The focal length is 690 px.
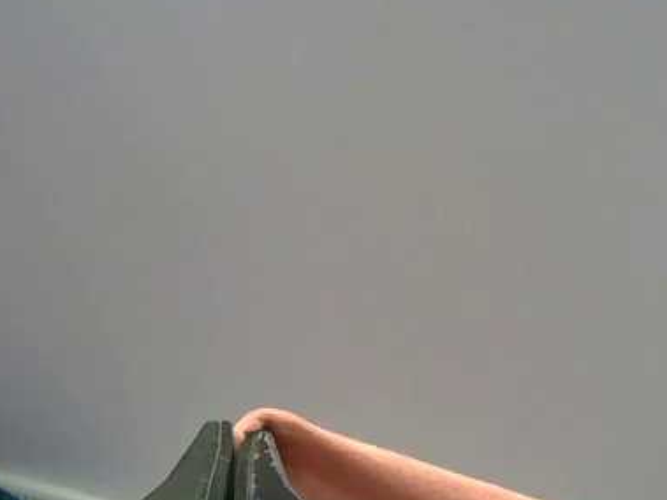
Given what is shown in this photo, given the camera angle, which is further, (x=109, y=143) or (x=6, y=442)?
(x=6, y=442)

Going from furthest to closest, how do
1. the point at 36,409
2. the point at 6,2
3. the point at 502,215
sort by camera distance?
the point at 36,409, the point at 502,215, the point at 6,2

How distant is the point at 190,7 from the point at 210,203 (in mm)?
175

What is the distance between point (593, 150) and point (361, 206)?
22.2cm

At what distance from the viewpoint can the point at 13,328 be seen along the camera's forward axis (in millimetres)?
710

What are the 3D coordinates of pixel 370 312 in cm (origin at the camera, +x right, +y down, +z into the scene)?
(3.8, 6.7, 72.6)

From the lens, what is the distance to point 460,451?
0.80m

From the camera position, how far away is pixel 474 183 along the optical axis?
68.1 centimetres

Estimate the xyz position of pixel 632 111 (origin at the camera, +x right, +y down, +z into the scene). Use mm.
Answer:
(272, -124, 665)

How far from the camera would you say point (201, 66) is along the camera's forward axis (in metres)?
0.62

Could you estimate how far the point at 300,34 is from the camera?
0.62 m

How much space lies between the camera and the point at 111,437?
765mm

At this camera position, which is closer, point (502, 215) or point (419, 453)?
point (502, 215)

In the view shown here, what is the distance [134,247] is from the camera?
68.4cm

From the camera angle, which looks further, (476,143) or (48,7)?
(476,143)

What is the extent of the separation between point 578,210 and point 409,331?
205mm

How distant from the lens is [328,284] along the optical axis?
2.332 feet

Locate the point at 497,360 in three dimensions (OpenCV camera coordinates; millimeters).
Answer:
(178, 121, 756)

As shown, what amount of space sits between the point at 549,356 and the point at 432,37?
360mm

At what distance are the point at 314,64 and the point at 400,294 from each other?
245 millimetres

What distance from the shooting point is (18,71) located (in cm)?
61.9

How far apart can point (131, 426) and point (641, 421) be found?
0.59 metres

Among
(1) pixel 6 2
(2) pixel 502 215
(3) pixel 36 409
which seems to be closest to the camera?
(1) pixel 6 2
